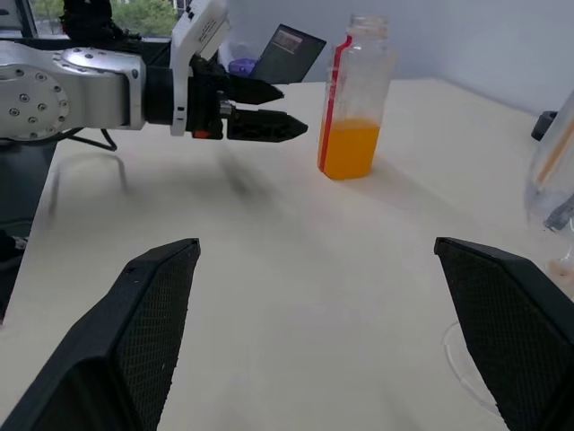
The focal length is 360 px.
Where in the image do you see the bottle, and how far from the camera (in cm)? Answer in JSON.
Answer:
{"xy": [354, 100], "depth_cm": 34.6}

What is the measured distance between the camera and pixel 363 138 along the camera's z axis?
37.4 centimetres

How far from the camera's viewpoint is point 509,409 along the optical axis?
0.07 m

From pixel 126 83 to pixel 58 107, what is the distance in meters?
0.06

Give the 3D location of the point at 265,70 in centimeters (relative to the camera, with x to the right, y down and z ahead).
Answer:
(-5.1, -43.7, 106.7)

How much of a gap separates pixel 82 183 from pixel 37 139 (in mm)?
78

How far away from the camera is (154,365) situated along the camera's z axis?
0.07m

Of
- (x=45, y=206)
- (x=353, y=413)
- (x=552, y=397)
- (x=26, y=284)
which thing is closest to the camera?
(x=552, y=397)

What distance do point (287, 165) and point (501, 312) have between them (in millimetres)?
351

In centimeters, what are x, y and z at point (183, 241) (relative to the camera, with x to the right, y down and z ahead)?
(-2.7, 0.8, 9.8)

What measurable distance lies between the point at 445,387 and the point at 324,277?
0.10m

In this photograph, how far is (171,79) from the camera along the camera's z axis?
30.2 cm

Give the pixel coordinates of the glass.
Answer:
(554, 180)

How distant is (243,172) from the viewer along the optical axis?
0.39m

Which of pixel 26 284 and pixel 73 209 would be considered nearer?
pixel 26 284

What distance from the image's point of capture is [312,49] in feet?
3.16

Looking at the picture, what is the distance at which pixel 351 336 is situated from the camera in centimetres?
22.0

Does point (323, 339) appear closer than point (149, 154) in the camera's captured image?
Yes

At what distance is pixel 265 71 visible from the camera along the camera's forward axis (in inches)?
41.94
